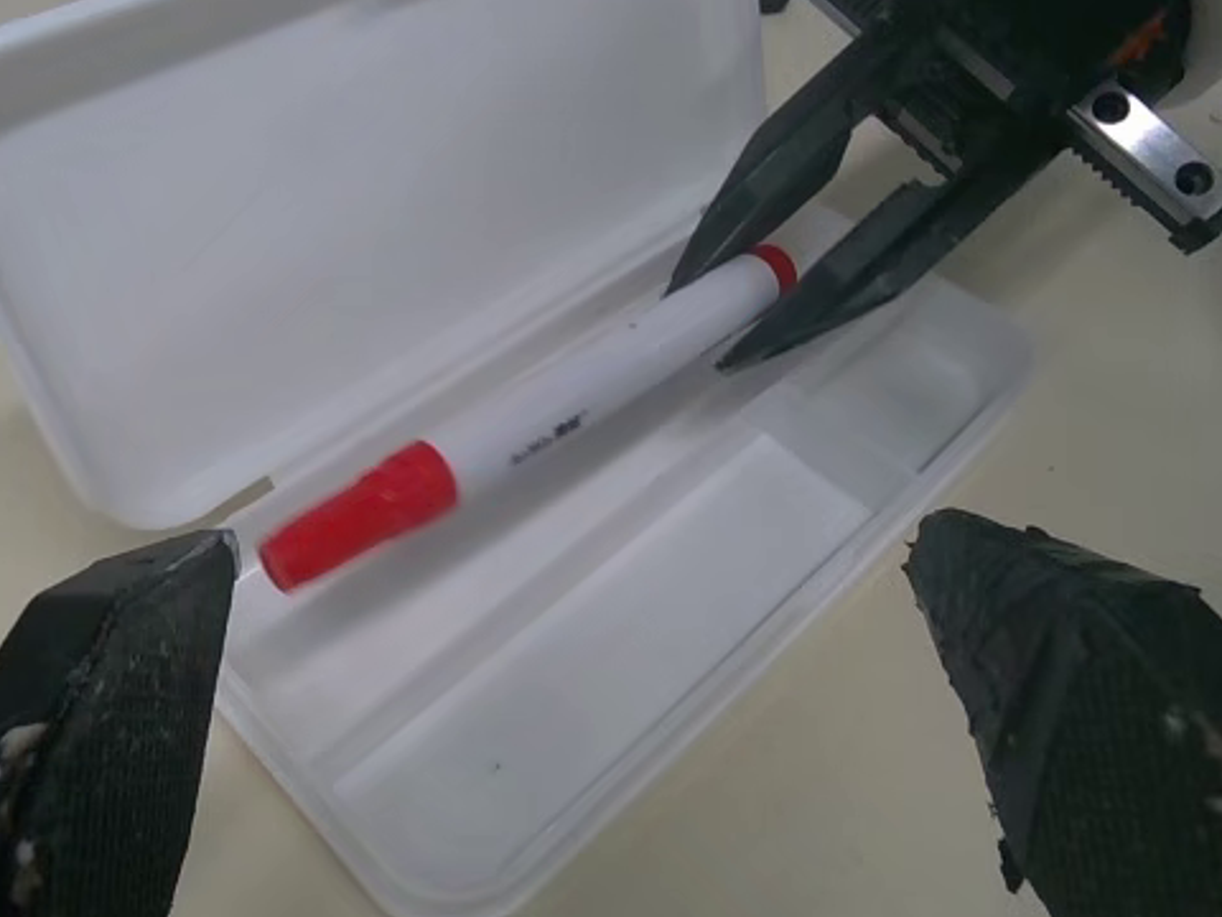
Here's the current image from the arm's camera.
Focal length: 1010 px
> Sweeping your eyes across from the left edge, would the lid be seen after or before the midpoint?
before
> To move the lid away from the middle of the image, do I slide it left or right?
left
